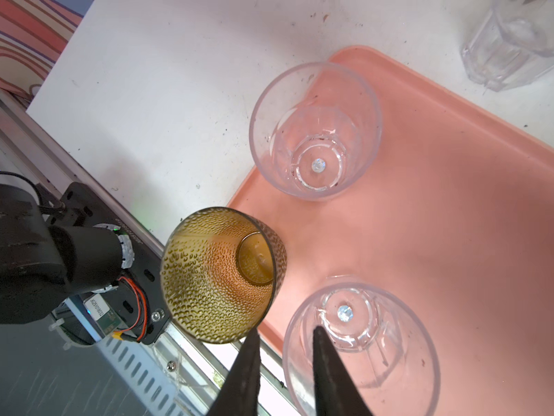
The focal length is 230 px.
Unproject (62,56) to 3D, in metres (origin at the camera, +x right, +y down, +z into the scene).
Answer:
(-0.297, -0.197, 0.329)

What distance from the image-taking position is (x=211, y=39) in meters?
0.279

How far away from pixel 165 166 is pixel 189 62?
12.1 cm

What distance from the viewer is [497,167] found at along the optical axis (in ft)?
0.653

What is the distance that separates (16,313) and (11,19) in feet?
1.268

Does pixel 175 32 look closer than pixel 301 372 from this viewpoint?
No

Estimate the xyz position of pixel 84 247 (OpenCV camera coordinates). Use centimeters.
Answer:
(-17.5, 3.4, 21.7)

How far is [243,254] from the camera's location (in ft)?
0.783

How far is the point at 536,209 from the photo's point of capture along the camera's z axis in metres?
0.190

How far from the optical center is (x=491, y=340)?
0.617 ft

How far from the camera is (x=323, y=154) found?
0.233m

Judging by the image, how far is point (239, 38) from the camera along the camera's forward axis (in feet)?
0.890

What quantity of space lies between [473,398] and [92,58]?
21.26 inches

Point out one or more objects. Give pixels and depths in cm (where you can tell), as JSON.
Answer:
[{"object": "tray", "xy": [467, 234], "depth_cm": 19.9}, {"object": "clear glass", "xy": [359, 346]}]

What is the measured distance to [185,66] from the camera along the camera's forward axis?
28.4 centimetres

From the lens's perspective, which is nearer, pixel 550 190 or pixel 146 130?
pixel 550 190

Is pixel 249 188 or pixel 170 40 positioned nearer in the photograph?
pixel 249 188
